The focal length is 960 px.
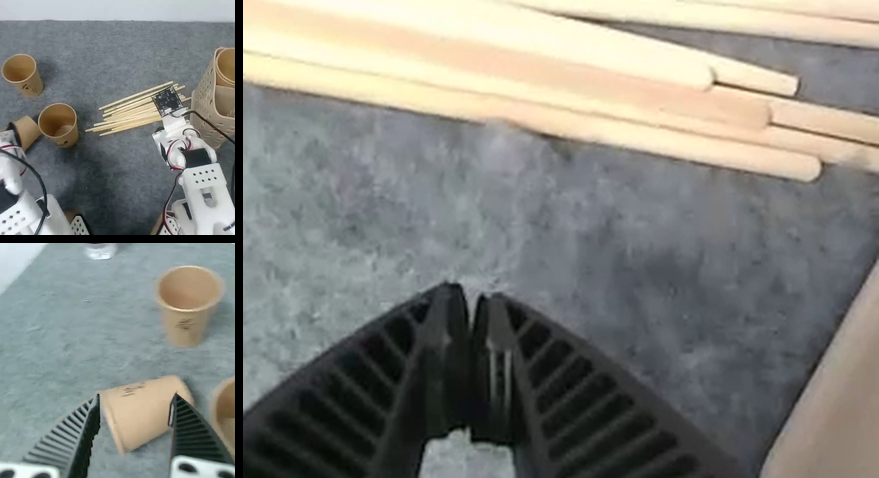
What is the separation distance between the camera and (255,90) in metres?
0.188

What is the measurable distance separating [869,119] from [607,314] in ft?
0.233

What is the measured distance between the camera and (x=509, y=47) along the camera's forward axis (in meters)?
0.193

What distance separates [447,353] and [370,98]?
0.085 metres

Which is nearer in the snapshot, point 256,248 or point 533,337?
point 533,337

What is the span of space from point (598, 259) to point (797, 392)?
0.048 m

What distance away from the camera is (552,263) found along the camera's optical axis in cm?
19.4

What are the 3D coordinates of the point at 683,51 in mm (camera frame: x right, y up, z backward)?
(26, 39, -200)

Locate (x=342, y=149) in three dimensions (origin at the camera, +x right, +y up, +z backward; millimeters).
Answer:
(-44, 18, -189)

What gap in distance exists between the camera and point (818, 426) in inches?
7.72

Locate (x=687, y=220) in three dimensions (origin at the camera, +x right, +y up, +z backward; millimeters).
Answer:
(26, 4, -200)

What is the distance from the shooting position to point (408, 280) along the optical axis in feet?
0.620

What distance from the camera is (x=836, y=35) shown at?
0.208 meters

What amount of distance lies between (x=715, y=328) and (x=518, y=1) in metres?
0.078

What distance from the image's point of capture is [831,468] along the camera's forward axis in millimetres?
184

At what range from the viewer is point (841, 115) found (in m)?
0.207

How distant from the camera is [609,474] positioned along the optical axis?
100mm

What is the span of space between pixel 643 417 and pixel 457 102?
0.333ft

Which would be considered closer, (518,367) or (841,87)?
(518,367)

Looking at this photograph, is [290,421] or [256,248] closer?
[290,421]

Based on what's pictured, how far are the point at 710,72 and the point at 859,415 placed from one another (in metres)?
0.073
